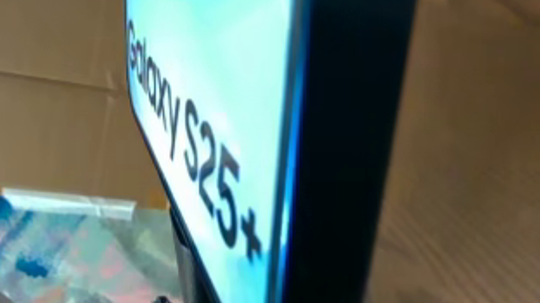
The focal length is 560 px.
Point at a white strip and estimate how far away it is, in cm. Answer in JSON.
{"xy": [28, 199], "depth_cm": 99.1}
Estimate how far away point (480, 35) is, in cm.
38.5
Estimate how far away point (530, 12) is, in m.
0.346
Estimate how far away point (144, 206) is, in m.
1.036
